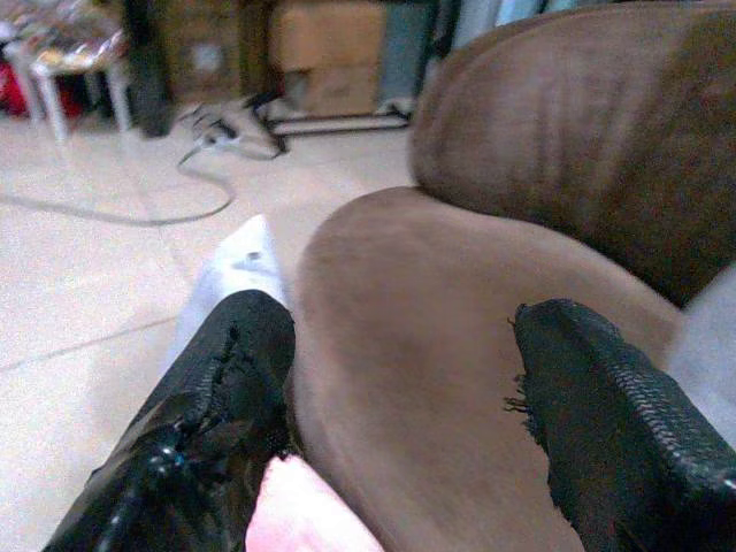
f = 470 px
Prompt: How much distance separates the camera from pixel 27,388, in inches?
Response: roughly 33.3 inches

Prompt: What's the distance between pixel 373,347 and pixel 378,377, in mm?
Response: roughly 37 millimeters

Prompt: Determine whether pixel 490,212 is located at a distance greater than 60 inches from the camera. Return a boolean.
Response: false

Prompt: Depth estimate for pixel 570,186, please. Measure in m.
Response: roughly 0.736 meters

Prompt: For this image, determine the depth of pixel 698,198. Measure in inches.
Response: roughly 24.3 inches

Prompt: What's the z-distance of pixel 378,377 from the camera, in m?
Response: roughly 0.462 meters

